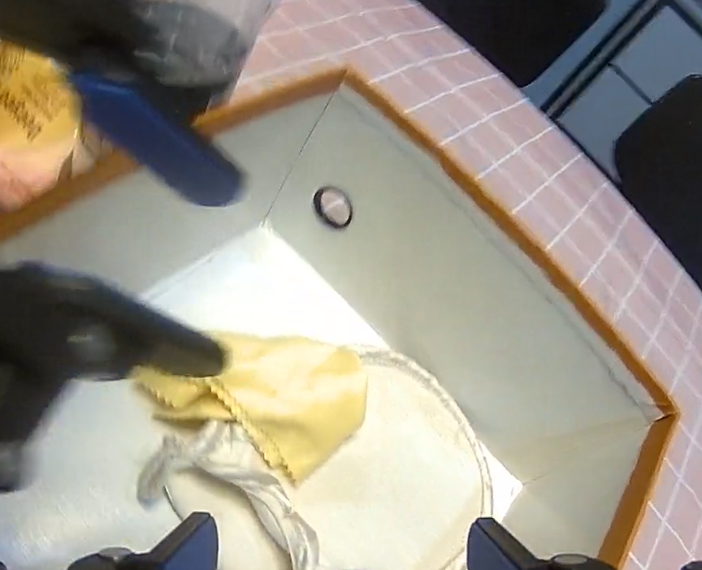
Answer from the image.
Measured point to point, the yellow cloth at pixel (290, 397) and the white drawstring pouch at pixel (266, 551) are 6.7cm apart.
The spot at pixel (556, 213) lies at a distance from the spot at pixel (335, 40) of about 23.6cm.
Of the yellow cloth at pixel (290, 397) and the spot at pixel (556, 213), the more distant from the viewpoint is the spot at pixel (556, 213).
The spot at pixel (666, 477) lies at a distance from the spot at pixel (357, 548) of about 26.0cm.
